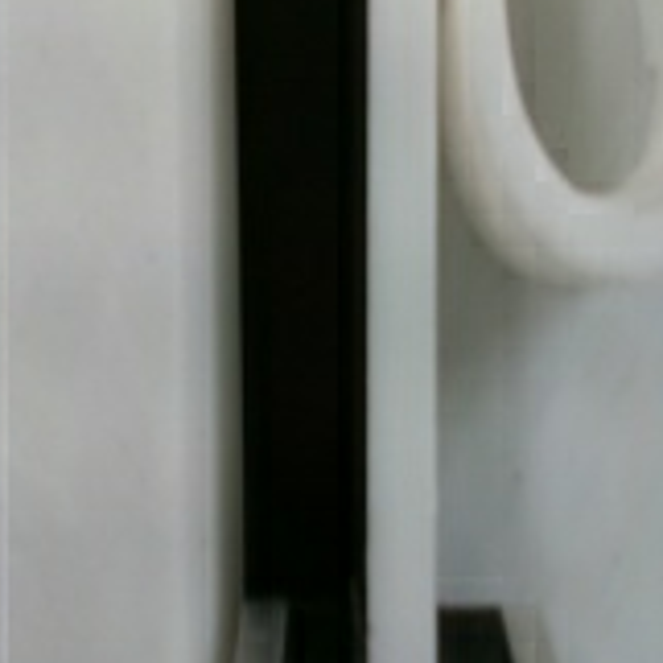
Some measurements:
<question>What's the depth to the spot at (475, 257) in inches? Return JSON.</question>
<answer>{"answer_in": 3}</answer>
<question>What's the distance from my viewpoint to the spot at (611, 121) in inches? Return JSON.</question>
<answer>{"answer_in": 3}</answer>
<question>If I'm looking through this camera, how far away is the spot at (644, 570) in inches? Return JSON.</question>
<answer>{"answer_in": 3}</answer>
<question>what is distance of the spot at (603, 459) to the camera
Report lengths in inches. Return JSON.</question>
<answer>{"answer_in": 3}</answer>
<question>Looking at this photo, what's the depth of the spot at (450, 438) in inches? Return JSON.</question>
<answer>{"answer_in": 3}</answer>
